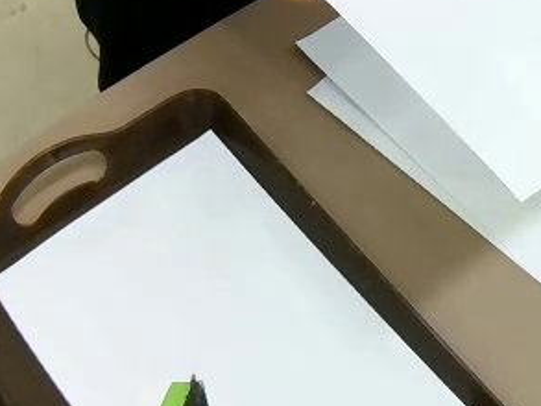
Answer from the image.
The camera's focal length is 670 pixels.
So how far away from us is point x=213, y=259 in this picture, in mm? 488
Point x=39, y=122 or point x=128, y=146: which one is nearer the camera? point x=128, y=146
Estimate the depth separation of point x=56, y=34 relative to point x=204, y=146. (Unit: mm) 1129
